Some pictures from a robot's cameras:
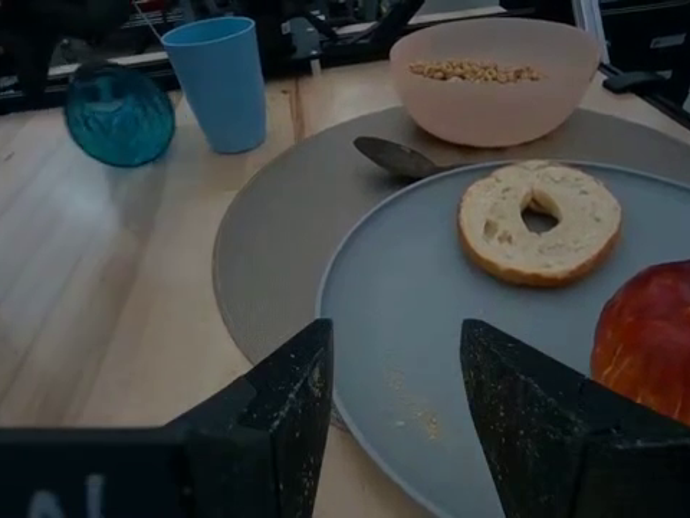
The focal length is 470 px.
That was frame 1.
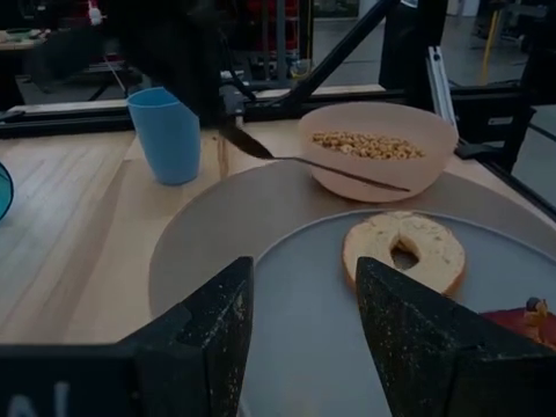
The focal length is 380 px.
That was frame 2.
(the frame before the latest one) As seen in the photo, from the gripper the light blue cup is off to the left.
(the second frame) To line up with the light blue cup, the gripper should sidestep left.
